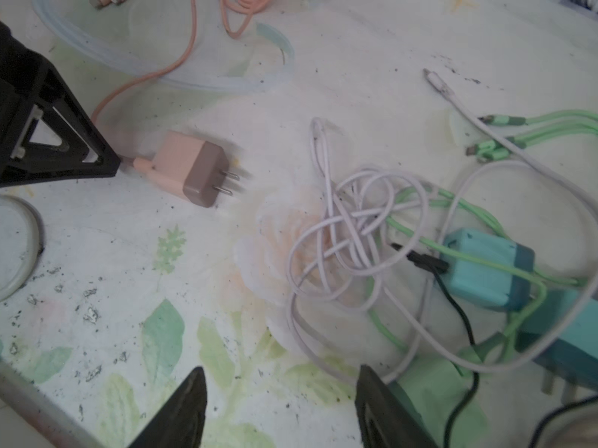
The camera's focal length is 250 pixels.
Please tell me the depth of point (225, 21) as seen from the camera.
24.9 centimeters.
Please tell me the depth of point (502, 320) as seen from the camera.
18.3 centimeters.
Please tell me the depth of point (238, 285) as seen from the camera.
18.0 centimeters.
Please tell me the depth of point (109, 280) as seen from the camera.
17.5 centimeters.
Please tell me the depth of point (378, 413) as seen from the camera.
7.0 centimeters.
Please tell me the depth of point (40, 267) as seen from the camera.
17.6 centimeters.
